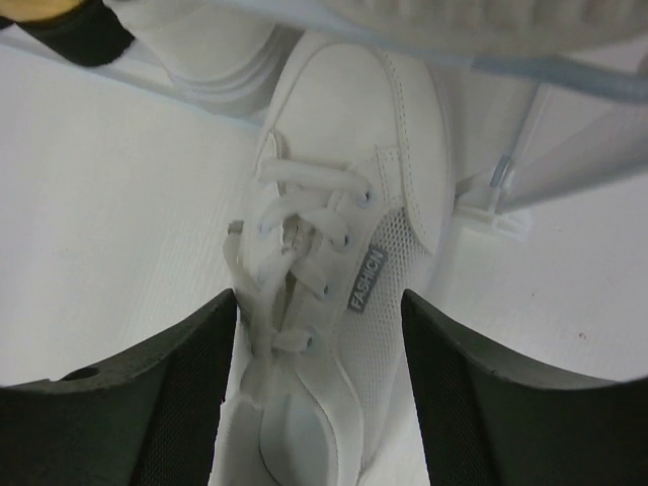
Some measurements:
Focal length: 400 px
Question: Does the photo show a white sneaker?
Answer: yep

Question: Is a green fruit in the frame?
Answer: nope

